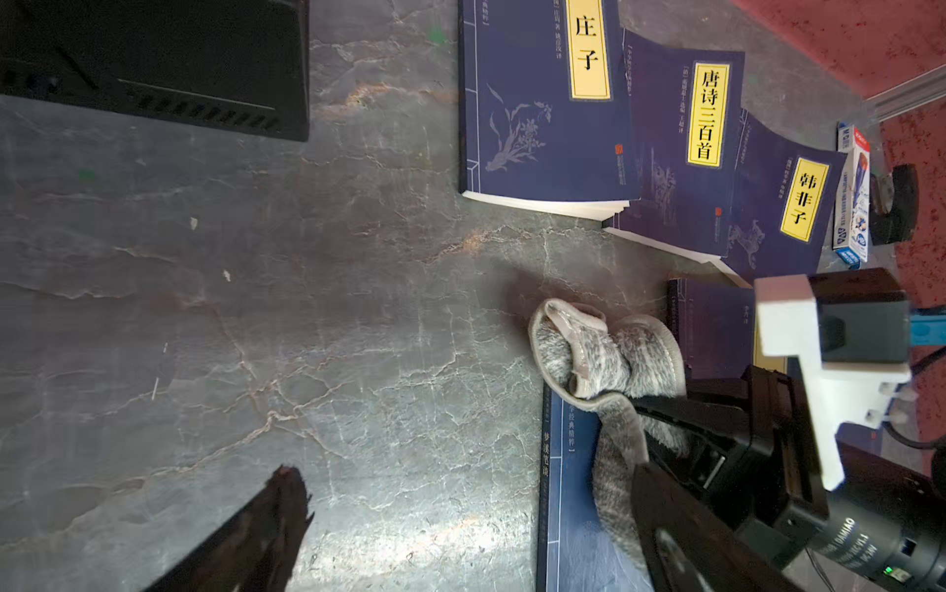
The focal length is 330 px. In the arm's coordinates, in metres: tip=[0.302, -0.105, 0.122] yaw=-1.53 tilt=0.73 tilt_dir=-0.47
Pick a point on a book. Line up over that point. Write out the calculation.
Book: at (543, 103)
Spot straight below the gripper: (394, 413)
Error right in the image ≈ 0.100 m
Error up in the image ≈ 0.203 m
Image right, in the arm's axes = (cos(yaw), sin(yaw)) = (cos(-1.53), sin(-1.53)) = (0.041, -0.999)
Image up, in the arm's axes = (-sin(yaw), cos(yaw)) = (0.999, 0.041)
Move = error right × image right + error up × image up = 0.100 × (0.041, -0.999) + 0.203 × (0.999, 0.041) = (0.207, -0.092) m
Goal = tip + move = (0.302, -0.105) + (0.207, -0.092) = (0.509, -0.197) m
Length of the move = √(0.207² + (-0.092)²) = 0.227 m
Lined up before moving (within 0.02 m)? 0.227 ≥ 0.02, so no
